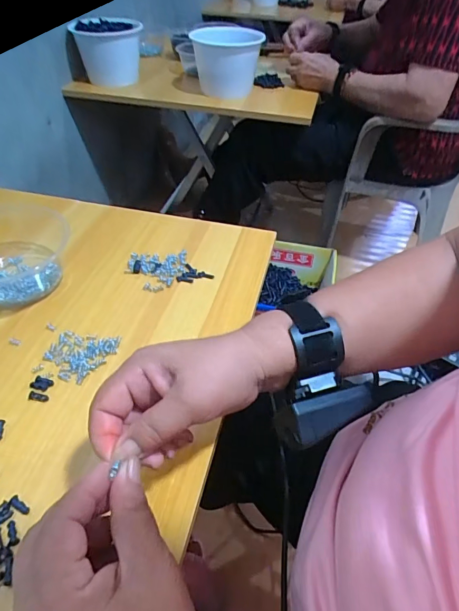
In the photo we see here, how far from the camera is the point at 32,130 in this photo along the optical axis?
841 mm

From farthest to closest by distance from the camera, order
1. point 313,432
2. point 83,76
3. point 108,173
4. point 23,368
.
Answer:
1. point 108,173
2. point 83,76
3. point 23,368
4. point 313,432

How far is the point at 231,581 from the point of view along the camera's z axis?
0.67m

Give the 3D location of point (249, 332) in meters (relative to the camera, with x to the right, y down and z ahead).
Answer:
(0.014, 0.019, 0.270)

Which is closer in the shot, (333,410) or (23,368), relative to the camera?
(333,410)

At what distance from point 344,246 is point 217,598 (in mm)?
1068

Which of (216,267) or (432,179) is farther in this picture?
(432,179)

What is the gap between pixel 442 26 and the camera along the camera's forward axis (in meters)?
0.73

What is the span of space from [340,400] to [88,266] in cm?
34.7

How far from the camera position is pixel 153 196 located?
1.59 meters

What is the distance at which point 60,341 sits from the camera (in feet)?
1.30

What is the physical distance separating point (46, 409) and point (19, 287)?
0.516 ft

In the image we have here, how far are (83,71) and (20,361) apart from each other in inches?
34.06

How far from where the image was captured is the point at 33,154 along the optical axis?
2.848ft

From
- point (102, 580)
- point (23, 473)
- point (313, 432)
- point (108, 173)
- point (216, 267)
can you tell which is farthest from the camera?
point (108, 173)

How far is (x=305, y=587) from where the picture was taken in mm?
259

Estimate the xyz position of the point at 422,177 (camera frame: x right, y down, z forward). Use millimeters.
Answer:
(481, -318, 982)

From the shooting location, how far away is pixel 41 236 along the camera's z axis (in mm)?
503

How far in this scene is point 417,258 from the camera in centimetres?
30.2

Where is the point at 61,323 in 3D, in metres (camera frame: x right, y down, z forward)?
(-0.177, 0.019, 0.416)

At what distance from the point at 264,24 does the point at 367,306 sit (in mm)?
1771

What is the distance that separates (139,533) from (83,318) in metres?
0.27

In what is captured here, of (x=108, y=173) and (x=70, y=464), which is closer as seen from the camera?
(x=70, y=464)
